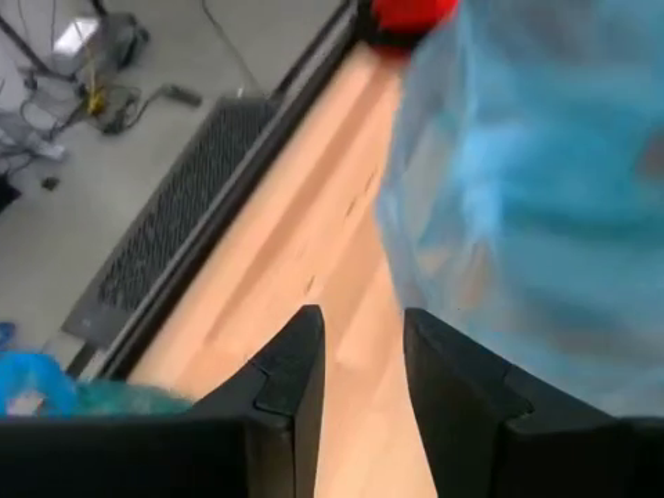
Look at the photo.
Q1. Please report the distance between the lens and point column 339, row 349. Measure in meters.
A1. Approximately 0.381 m.

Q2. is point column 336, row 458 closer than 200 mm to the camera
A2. no

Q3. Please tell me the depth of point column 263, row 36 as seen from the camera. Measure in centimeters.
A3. Estimated at 224.9 cm.

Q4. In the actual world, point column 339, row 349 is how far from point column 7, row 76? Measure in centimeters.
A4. About 317.6 cm apart.

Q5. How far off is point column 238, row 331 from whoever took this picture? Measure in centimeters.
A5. Roughly 42.1 cm from the viewpoint.

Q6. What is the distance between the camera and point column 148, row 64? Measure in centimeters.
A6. 246.2 cm, roughly.

